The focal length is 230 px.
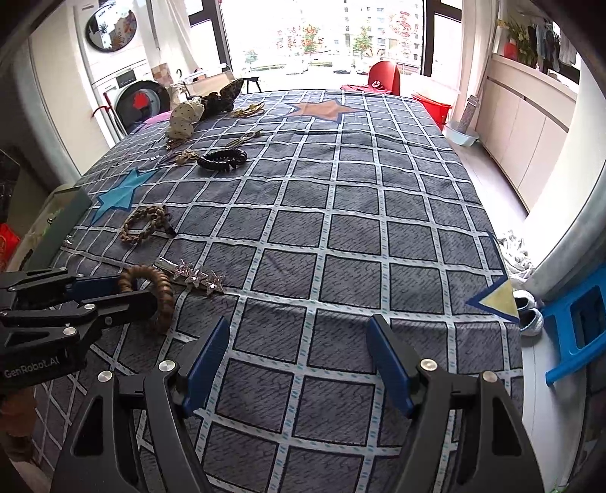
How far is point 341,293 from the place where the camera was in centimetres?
13.6

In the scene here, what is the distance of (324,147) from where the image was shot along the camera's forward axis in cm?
24.0

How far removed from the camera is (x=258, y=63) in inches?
63.20

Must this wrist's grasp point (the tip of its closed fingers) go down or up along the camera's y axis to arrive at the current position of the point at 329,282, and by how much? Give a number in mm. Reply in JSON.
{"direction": "up", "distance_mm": 22}

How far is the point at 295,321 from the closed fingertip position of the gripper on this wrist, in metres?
0.002

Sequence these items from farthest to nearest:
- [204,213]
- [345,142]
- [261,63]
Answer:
1. [261,63]
2. [345,142]
3. [204,213]

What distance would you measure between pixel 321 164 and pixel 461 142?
1.810m

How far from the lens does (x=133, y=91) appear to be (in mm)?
1056

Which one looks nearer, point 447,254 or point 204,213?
point 447,254

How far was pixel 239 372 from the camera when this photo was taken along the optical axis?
0.113 metres

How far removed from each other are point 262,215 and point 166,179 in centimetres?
15.8

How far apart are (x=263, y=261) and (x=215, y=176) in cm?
13.2

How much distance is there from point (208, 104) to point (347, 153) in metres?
0.309

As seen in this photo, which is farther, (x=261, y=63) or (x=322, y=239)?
(x=261, y=63)

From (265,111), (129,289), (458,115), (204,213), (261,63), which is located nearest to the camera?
(129,289)

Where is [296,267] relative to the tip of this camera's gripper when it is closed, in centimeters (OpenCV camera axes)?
(-0.1, -3.1, 2.1)

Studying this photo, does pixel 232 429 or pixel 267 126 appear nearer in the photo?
pixel 232 429

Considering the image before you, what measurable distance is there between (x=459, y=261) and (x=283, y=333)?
13.3cm

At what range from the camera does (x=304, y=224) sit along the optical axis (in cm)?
17.2

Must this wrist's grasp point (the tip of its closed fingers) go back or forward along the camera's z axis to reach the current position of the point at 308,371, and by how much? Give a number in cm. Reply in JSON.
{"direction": "back", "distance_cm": 1.8}

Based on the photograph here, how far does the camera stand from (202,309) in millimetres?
137

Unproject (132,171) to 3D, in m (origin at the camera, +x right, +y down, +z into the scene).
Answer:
(-0.261, -0.139, 0.285)

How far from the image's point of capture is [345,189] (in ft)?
0.639

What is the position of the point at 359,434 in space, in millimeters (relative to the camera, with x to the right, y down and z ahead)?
(31, 86, 88)

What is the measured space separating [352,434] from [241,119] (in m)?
0.422

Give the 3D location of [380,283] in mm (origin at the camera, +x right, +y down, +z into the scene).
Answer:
(52, 15, 137)

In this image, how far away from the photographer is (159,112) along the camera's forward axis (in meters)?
1.370
